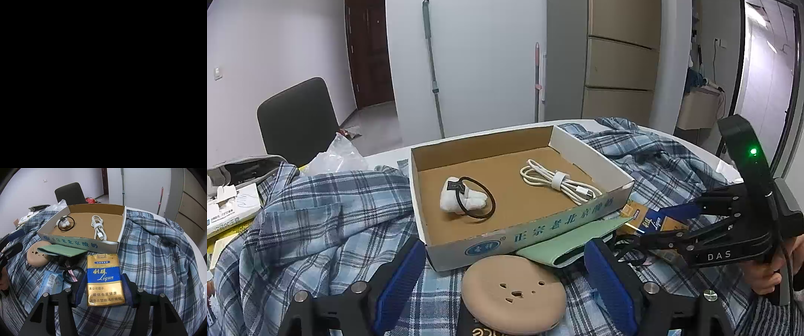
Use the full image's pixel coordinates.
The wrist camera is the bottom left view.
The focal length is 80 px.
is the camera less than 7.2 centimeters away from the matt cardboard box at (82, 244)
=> Nope.
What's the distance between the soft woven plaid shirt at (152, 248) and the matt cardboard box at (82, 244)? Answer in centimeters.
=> Roughly 15.1 centimeters.
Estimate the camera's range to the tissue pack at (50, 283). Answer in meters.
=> The camera is 0.101 meters from the tissue pack at (50, 283).
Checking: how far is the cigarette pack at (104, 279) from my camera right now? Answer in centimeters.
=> 11.1 centimeters, roughly.
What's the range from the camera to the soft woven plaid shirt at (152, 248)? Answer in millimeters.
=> About 154 millimeters from the camera.
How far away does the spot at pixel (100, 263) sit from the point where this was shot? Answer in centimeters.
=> I'd say 12.7 centimeters.
